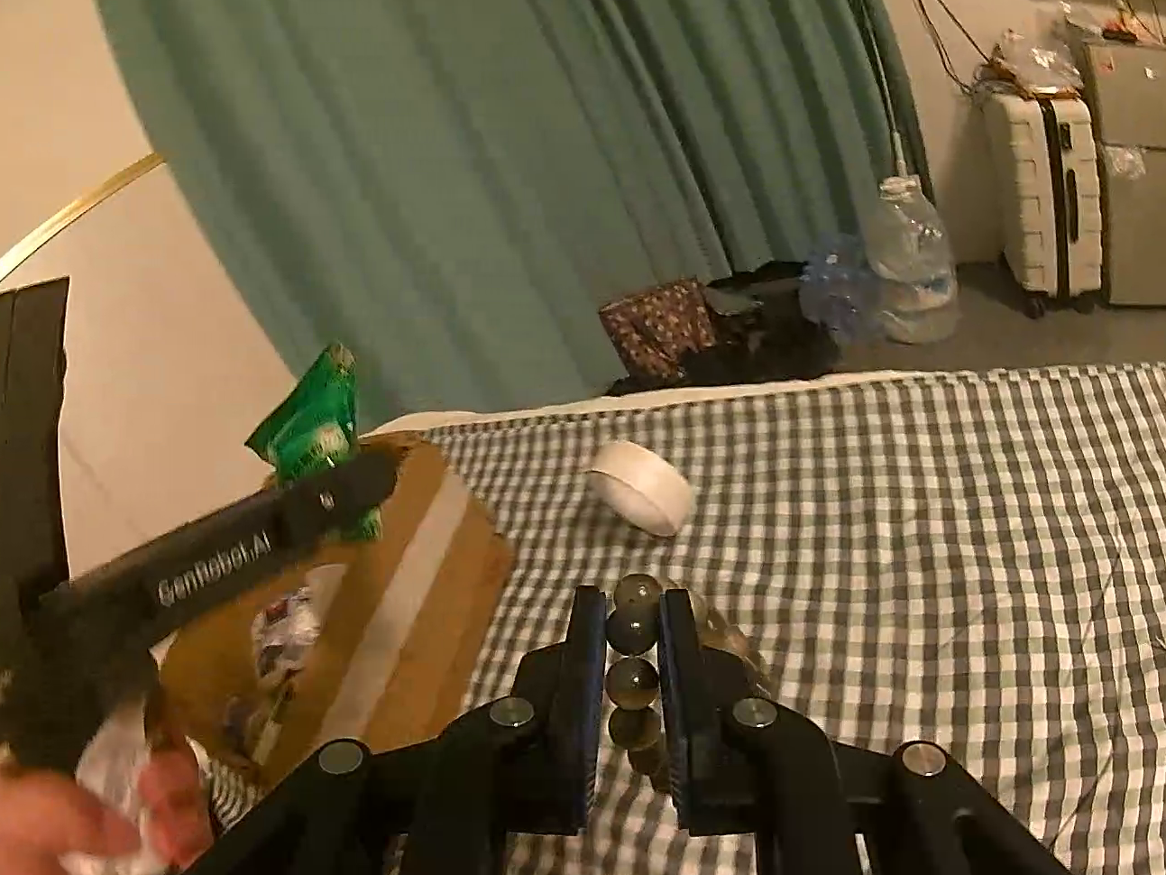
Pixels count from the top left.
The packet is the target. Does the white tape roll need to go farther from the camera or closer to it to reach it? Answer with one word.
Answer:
closer
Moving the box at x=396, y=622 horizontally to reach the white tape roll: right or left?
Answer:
right
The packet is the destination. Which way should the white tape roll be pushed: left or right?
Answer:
left
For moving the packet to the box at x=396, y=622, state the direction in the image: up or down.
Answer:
down
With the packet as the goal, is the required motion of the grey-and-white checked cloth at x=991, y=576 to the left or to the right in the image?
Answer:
left
